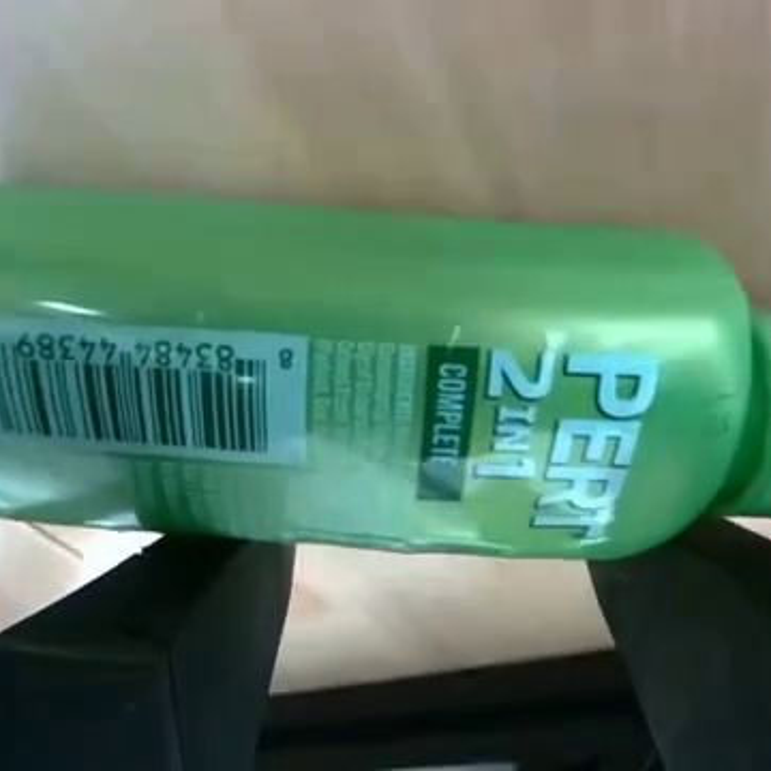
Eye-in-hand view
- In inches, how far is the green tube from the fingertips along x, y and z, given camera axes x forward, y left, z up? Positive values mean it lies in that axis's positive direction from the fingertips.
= -1.9, 0.9, 0.8
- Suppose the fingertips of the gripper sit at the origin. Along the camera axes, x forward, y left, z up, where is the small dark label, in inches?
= -1.9, 0.2, 0.8
